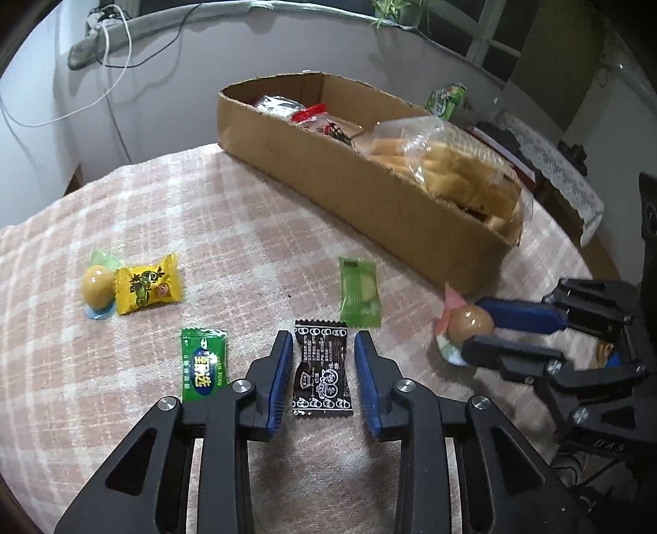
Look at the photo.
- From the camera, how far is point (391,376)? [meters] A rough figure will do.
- 0.08 meters
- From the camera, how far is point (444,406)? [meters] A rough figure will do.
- 0.07 meters
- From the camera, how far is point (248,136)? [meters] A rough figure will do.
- 0.16 meters
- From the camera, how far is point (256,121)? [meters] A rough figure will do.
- 0.15 meters
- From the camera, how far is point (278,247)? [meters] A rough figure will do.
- 0.16 meters
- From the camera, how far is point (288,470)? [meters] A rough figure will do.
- 0.09 meters
